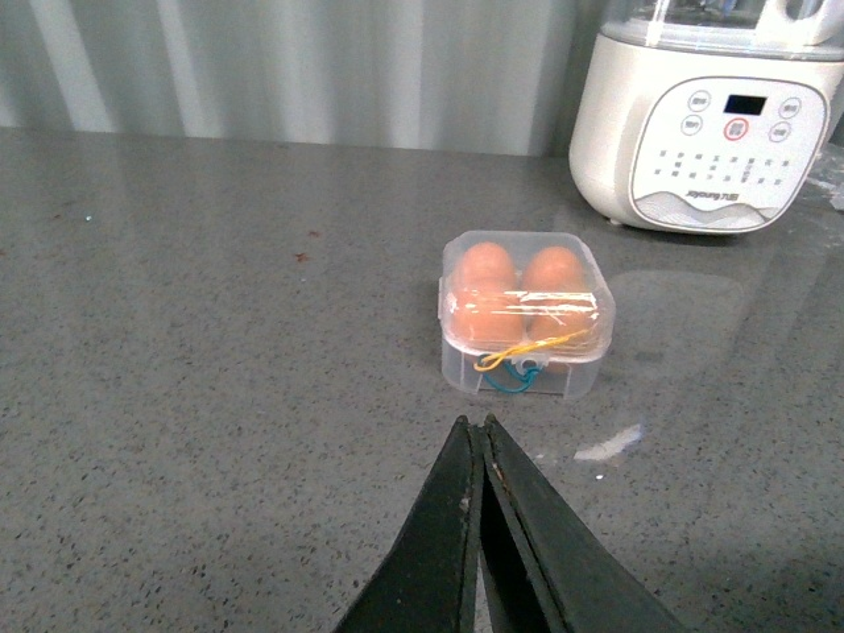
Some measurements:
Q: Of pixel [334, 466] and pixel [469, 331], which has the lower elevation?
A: It's pixel [334, 466].
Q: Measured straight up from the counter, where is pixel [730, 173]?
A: Its height is 79mm.
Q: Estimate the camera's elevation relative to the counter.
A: It's 207mm up.
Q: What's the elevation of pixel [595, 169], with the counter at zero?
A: Its height is 59mm.
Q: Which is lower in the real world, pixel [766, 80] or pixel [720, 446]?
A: It's pixel [720, 446].
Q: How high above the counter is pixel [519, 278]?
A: Its height is 50mm.
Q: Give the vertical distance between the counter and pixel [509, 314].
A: Its height is 52mm.
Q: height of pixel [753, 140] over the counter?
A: Its height is 108mm.
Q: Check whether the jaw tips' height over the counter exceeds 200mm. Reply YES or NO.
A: NO
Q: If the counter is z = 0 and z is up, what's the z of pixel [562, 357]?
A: Its height is 31mm.
